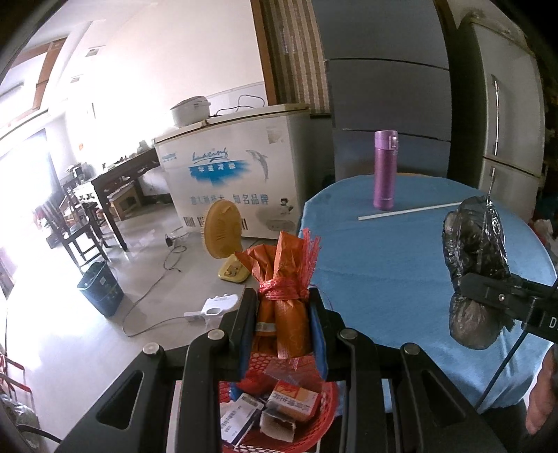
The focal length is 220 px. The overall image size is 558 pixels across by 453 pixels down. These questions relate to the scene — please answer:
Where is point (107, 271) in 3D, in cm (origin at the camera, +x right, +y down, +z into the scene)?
(-113.8, 21.8, 107.8)

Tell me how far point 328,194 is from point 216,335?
25.17 inches

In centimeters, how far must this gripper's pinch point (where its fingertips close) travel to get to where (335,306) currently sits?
22.5

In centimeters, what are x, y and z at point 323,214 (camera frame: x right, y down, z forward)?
(11.9, -6.4, 55.9)

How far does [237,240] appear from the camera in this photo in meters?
1.26

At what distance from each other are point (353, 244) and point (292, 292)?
1.221ft

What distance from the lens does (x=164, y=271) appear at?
1.42m

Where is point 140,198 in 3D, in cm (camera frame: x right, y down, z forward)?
(-212.7, -61.5, 274.1)

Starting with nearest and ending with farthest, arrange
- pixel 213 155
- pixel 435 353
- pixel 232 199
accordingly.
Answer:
pixel 435 353, pixel 213 155, pixel 232 199

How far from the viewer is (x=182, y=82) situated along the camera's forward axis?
5.080 ft

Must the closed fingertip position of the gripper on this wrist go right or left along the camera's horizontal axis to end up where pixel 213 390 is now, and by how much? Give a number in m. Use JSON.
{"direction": "left", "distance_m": 0.019}

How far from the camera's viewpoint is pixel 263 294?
0.11 metres

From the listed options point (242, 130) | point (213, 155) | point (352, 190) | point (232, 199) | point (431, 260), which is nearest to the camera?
point (431, 260)

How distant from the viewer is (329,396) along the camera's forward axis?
0.815ft

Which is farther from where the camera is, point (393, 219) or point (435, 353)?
point (393, 219)

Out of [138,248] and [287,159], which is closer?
[287,159]

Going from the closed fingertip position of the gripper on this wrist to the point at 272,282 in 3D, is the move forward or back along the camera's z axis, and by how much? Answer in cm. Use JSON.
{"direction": "back", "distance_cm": 2.1}

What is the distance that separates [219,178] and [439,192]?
3.954ft

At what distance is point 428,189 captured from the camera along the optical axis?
63.0cm

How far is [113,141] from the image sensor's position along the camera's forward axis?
2253mm

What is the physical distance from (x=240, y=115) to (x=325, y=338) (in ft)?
3.90

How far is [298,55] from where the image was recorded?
1203 millimetres

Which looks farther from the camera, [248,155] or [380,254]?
[248,155]

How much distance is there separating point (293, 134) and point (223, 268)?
2.895 feet

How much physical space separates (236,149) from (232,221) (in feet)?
1.38

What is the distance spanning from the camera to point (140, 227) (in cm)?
214.1

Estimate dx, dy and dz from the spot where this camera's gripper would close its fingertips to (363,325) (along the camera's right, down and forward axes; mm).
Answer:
(126, 95, 153)
